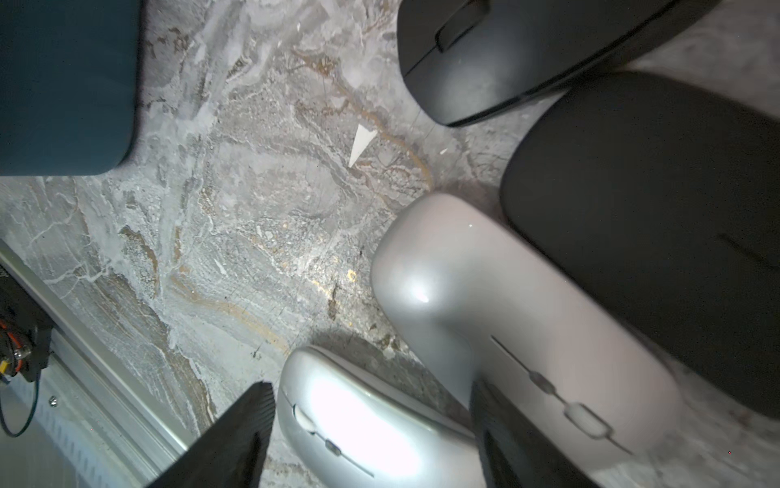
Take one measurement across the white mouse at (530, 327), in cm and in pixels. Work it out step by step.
Physical span ≈ 5.5 cm
Edges: (463, 404), (571, 281)
Span in the image = √((571 − 463)² + (404 − 281)²) = 164 px
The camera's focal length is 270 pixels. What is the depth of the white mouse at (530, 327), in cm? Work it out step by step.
Depth = focal length × physical span / span in the image = 270 × 5.5 / 164 = 9.1 cm
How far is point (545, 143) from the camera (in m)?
0.089
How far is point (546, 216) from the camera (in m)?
0.091
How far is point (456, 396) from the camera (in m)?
0.101
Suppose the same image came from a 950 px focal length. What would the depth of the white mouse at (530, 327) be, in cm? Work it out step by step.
Depth = focal length × physical span / span in the image = 950 × 5.5 / 164 = 31.9 cm
